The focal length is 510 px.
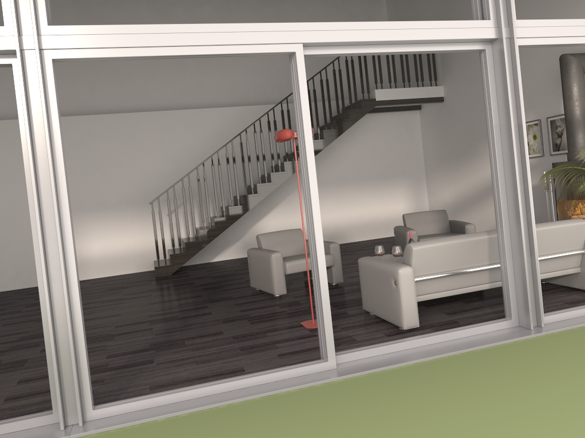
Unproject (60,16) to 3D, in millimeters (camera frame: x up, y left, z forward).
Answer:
(3652, 4636, 10106)

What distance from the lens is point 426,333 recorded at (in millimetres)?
4023

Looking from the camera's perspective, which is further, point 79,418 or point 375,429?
point 79,418

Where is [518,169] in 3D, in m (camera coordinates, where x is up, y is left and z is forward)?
(0.23, -1.71, 3.83)

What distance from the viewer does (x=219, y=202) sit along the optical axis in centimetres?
994

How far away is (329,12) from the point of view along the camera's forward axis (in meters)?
11.7

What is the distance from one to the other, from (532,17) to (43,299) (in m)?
7.77

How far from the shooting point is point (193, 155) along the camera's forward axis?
9816 mm

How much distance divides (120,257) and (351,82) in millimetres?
6409

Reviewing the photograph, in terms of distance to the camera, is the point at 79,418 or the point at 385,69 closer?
the point at 79,418

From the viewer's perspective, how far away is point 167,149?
31.7 ft

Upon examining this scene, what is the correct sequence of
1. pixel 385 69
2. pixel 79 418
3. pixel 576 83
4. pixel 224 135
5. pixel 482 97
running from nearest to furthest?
pixel 79 418
pixel 576 83
pixel 482 97
pixel 224 135
pixel 385 69

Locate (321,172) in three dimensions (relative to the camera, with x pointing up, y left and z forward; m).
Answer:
(0.56, -0.60, 10.52)

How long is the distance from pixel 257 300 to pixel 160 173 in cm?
458

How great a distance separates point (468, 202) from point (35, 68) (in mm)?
8464

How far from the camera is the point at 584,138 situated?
6403 millimetres

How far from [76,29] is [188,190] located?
6.88m

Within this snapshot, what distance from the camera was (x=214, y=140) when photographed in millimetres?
9924

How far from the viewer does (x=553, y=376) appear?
2.98m

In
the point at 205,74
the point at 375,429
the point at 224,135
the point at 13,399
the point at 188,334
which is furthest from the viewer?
the point at 205,74

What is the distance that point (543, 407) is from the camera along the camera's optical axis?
2616 millimetres

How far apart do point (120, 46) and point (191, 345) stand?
8.45 ft

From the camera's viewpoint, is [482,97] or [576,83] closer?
[576,83]
